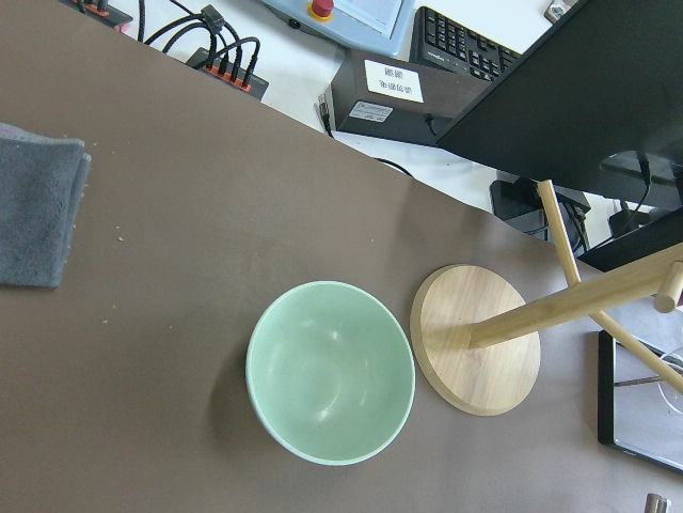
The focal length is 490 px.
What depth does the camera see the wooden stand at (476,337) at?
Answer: Roughly 473 millimetres
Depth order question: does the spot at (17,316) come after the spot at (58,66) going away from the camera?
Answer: No
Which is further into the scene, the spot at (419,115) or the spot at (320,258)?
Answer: The spot at (419,115)
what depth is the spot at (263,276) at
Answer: Roughly 429 millimetres
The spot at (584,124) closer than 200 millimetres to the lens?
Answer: No
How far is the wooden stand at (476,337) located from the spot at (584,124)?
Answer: Roughly 233 millimetres
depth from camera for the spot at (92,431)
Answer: Roughly 338 millimetres
